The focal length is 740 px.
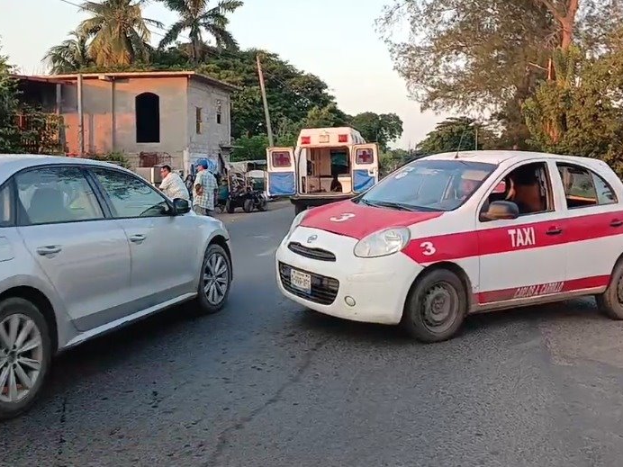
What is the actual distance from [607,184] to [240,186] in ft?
68.3

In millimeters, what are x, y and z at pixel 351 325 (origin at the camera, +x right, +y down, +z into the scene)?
(381, 873, 7062)

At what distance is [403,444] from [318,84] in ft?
190

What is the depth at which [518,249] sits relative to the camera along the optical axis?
679 cm

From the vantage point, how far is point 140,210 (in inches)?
254

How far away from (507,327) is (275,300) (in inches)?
101

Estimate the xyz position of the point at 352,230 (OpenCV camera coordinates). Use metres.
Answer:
(0.36, -0.02, 6.45)

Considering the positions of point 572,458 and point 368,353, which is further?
point 368,353

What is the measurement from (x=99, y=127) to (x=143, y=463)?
3070cm

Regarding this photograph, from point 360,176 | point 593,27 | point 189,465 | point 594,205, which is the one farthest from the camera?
point 593,27

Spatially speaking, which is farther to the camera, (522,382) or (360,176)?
(360,176)

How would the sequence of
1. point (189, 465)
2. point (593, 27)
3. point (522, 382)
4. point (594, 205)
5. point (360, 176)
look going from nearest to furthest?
1. point (189, 465)
2. point (522, 382)
3. point (594, 205)
4. point (360, 176)
5. point (593, 27)

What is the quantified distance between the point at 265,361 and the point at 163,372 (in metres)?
0.81

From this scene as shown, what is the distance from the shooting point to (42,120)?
23558 millimetres

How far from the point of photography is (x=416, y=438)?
14.3ft

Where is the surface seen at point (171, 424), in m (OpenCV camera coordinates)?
(-0.86, 1.17, 4.55)

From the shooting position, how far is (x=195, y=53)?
160 feet

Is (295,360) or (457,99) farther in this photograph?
(457,99)

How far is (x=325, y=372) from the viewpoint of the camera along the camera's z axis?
564cm

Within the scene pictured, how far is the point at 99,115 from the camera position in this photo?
32835 mm

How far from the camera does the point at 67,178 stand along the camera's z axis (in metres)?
5.71

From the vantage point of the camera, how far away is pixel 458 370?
5713mm

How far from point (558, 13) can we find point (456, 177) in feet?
106
